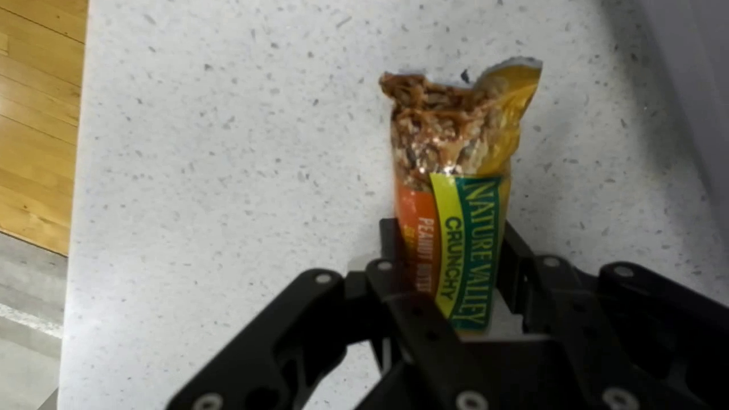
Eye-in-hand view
Question: I want to know how far point <90, 140> is from point <570, 212>. In mm, please. Format: JSON
Answer: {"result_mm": 204}

Question: I want to know how far point <426, 68> is from point <20, 271>. In mm, please. Format: JSON
Answer: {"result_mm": 1731}

Question: I want to know how far point <166, 283> is from point <458, 149>. In mm, please. Format: JSON
Answer: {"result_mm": 164}

Question: What distance is point <166, 283> from the camera at? In mm, please. Format: JSON
Answer: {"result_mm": 210}

